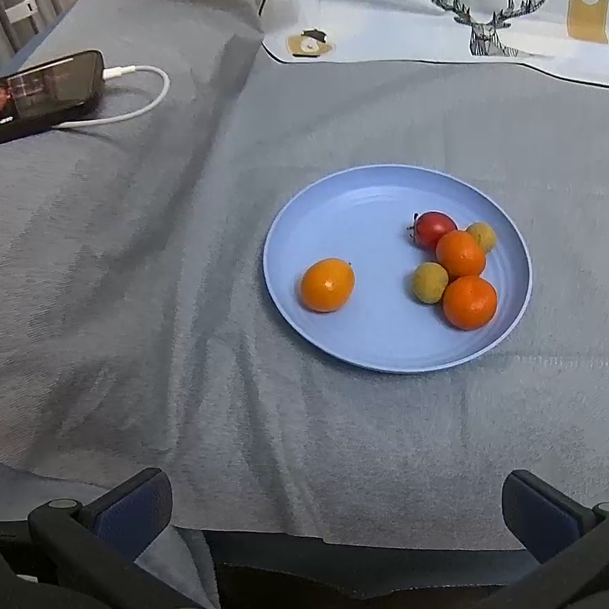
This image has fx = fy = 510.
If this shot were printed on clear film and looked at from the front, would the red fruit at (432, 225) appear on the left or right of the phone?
Right
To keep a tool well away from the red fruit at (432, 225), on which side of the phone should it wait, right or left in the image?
Left
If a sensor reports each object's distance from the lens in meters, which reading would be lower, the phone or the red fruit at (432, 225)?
The phone
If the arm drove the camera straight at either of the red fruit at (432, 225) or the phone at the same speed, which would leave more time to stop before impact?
The red fruit
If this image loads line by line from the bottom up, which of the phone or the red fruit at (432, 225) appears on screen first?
The red fruit
